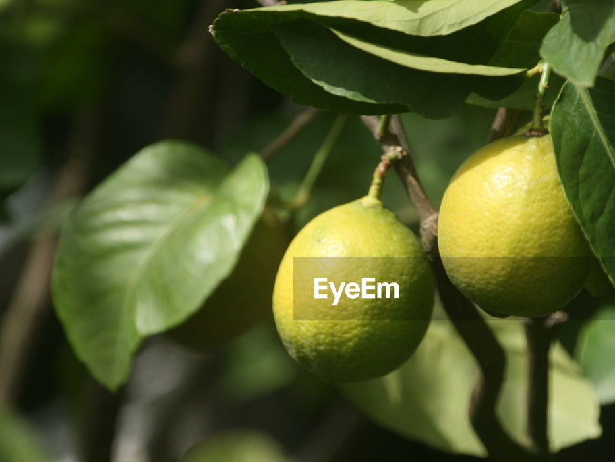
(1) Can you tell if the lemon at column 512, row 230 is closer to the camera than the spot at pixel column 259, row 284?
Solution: yes
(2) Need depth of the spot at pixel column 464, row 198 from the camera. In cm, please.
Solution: 45.9 centimetres
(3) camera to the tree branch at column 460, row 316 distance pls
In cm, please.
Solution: 50.7 centimetres
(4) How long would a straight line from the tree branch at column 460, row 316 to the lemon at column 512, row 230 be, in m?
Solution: 0.071 metres
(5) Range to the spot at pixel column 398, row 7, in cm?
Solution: 45.2 centimetres
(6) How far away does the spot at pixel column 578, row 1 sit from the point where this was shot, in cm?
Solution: 41.9 centimetres
